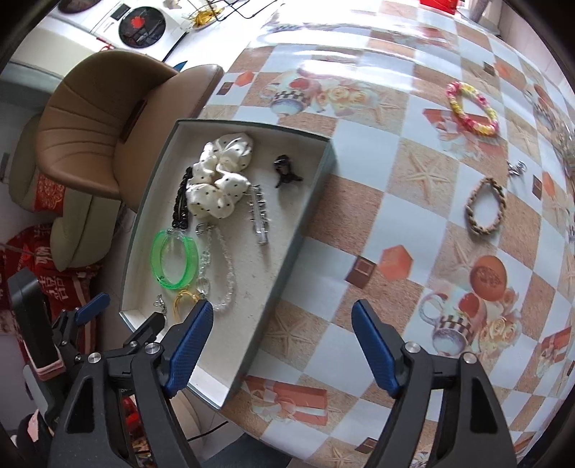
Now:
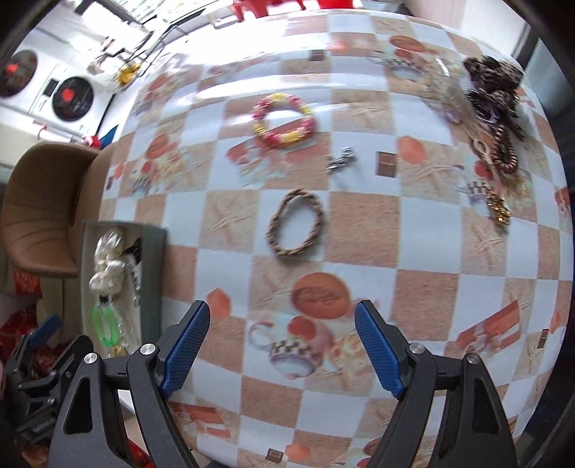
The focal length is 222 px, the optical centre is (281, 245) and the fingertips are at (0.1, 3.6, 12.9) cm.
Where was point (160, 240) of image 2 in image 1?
[329, 167]
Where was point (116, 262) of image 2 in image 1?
[239, 177]
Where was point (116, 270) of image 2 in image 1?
[236, 186]
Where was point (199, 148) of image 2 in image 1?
[387, 92]
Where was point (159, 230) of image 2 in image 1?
[333, 154]
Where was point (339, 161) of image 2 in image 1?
[515, 170]
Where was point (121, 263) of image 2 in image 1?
[245, 179]
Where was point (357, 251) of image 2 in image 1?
[516, 247]
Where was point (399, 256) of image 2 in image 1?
[535, 262]
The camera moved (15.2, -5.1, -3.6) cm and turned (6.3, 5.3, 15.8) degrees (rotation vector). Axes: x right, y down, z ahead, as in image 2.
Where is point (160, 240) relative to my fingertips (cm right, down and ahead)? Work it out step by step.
Same point in image 1: (329, 167)
Lens distortion: too large to triangulate
Estimated depth ≈ 23.6 cm
Right of the camera ≈ -14.4 cm
Down from the camera ≈ -0.6 cm
Offset = (right, down, depth) − fingertips = (-14.4, -0.6, 23.6) − (0.1, 3.6, 12.9) = (-14.5, -4.2, 10.7) cm
Would the fingertips close on that exact spot? no
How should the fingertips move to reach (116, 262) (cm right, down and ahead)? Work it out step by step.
Same point in image 1: (239, 177)
Lens distortion: too large to triangulate
Estimated depth ≈ 24.0 cm
Right of the camera ≈ -22.5 cm
Down from the camera ≈ 2.3 cm
Offset = (right, down, depth) − fingertips = (-22.5, 2.3, 24.0) − (0.1, 3.6, 12.9) = (-22.6, -1.3, 11.1) cm
Would the fingertips close on that exact spot? no
